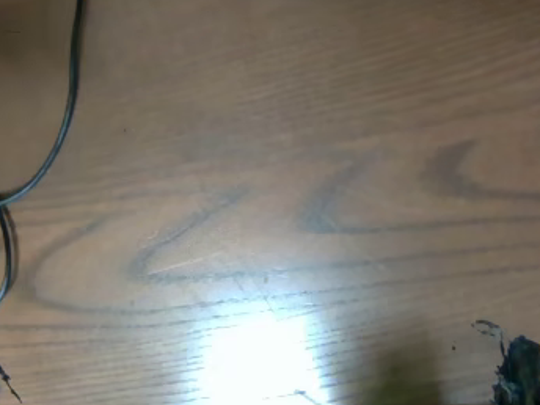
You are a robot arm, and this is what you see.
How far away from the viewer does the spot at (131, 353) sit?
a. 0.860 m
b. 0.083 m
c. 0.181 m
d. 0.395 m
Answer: d. 0.395 m
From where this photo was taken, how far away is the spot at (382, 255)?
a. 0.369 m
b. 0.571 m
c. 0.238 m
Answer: a. 0.369 m
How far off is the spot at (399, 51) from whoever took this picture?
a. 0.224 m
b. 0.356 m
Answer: b. 0.356 m
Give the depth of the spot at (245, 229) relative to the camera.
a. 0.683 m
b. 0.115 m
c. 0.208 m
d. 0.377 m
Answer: d. 0.377 m
